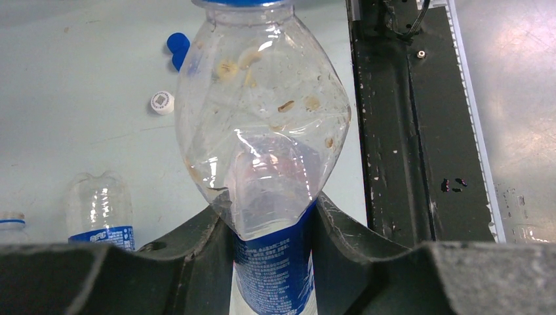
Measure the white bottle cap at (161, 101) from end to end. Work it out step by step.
Actual span ≈ 3.1 cm
Endpoints: (161, 91), (161, 114)
Apparent span = 114 - 91 = 23 px
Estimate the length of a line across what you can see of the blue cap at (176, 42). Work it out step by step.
Actual span ≈ 3.2 cm
Endpoints: (166, 44), (189, 40)
Apparent span = sqrt((189 - 166)^2 + (44 - 40)^2) = 23 px
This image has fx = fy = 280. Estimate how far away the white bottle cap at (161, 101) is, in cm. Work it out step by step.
Depth = focal length * actual span / apparent span = 280 * 3.1 / 23 = 37.7 cm
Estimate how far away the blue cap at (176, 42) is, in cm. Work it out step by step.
Depth = focal length * actual span / apparent span = 280 * 3.2 / 23 = 39.0 cm
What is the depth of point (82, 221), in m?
0.294
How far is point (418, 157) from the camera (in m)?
0.316
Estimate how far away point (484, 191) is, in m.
0.296
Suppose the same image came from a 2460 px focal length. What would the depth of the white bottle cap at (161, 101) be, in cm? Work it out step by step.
Depth = focal length * actual span / apparent span = 2460 * 3.1 / 23 = 331.6 cm
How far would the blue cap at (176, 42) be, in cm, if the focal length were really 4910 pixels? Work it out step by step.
Depth = focal length * actual span / apparent span = 4910 * 3.2 / 23 = 683.1 cm
